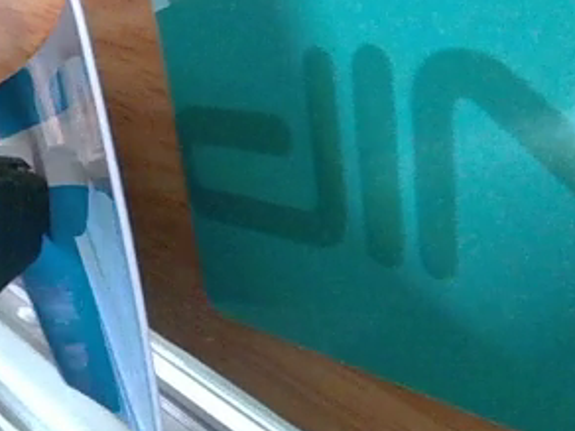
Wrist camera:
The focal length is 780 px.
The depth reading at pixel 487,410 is 7.3 cm.
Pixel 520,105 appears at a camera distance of 6.0 cm.
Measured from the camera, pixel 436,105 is 6.5 cm away.
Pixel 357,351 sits 8.2 cm from the camera.
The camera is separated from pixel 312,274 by 8.3 cm.
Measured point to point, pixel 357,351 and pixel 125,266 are 3.1 cm apart.
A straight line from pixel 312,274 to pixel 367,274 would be 0.8 cm long.
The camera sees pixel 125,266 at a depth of 9.4 cm.
